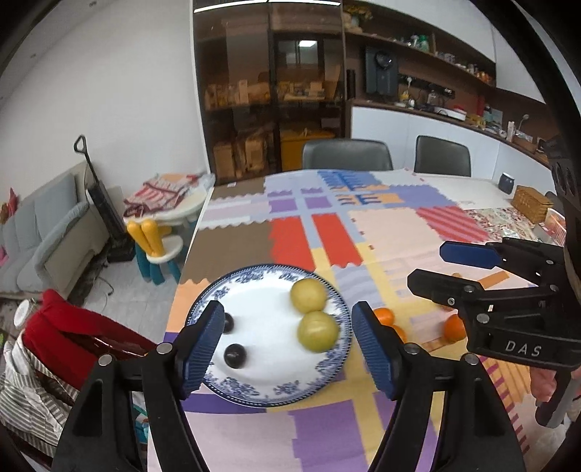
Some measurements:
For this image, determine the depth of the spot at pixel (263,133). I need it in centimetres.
The spot at pixel (263,133) sits about 128.3 centimetres away.
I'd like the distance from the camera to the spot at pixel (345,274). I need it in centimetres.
Around 35.3 centimetres.
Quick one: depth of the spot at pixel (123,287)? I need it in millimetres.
It's about 1305 millimetres away.
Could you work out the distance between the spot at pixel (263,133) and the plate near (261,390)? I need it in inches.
Close to 55.0 inches.
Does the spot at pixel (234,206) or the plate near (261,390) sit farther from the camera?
The spot at pixel (234,206) sits farther back.
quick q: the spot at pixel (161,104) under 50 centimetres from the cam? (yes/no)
No
